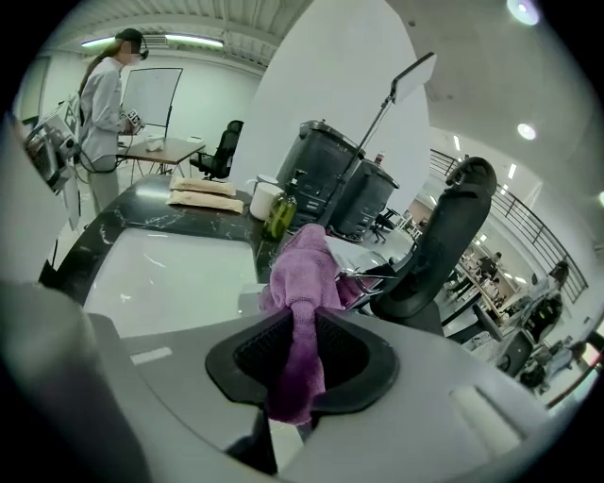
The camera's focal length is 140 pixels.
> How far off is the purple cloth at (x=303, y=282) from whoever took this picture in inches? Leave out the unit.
4
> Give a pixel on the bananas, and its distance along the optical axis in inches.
not found
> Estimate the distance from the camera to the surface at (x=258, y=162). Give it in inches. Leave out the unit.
31
